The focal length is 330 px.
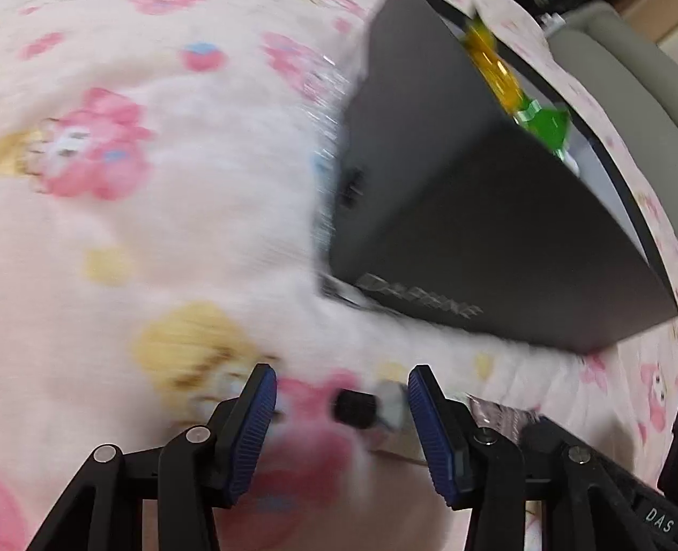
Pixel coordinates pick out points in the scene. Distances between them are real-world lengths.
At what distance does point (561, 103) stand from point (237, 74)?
13.28 inches

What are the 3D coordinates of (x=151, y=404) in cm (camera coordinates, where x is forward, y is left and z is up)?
(9.6, 6.6, -4.5)

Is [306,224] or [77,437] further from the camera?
[306,224]

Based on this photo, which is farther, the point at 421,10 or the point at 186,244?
the point at 421,10

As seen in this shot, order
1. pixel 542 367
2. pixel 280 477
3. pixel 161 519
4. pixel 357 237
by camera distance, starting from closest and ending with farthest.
pixel 161 519 < pixel 280 477 < pixel 357 237 < pixel 542 367

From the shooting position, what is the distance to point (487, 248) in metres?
0.127

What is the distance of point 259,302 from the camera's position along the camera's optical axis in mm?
130

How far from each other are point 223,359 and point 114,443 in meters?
0.054

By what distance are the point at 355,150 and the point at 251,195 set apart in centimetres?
6.0

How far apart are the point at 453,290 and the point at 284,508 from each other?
0.121 meters

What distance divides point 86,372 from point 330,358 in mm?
98

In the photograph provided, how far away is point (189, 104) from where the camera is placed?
0.507 feet

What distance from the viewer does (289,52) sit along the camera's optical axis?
211 mm

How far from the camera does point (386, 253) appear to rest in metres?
0.130

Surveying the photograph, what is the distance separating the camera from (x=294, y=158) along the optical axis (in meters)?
0.170

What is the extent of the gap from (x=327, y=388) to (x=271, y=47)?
0.238 meters

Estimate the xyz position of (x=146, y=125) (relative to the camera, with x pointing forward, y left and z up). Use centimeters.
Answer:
(13.6, 9.9, 7.9)

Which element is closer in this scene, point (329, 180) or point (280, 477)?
point (280, 477)

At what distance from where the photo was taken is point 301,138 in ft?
0.586

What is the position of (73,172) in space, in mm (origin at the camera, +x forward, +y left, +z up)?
(112, 125, 50)

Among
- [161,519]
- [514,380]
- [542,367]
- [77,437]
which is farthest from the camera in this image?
[542,367]

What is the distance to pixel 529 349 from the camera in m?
0.205

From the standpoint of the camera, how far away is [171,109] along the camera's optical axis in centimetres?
14.7
